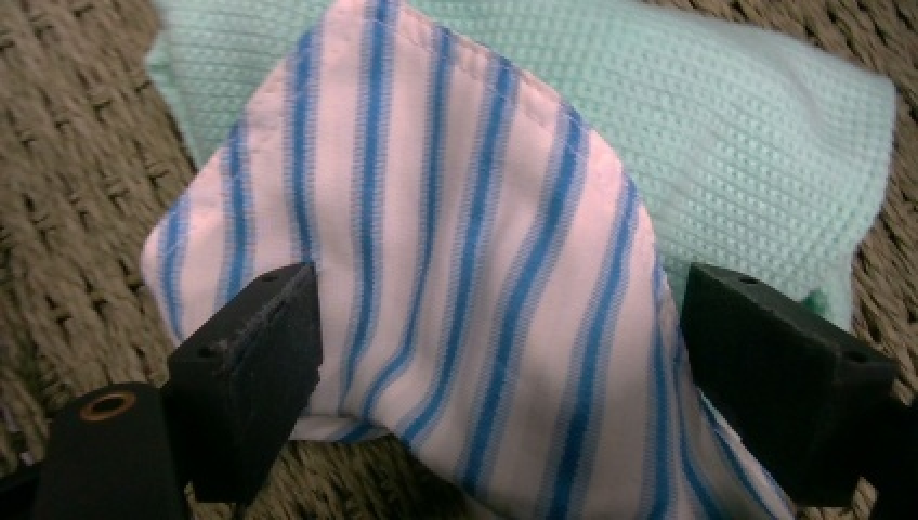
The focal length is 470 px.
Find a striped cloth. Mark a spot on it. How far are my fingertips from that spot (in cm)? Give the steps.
Where the fingertips would meet: at (501, 287), depth ~ 11.2 cm
Striped cloth: at (466, 282), depth ~ 8.3 cm
Forward = object depth - fingertip depth = 8.3 - 11.2 = -2.9 cm
Right of the fingertips ~ -0.9 cm
Down from the fingertips ~ -0.2 cm
Distance = sqrt(forward**2 + right**2 + down**2) = sqrt((-2.9)**2 + (-0.9)**2 + (-0.2)**2) = 3.0 cm
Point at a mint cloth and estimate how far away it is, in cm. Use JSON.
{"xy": [735, 118], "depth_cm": 10.0}
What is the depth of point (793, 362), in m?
0.067
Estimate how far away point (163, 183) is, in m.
0.124
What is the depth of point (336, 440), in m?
0.112
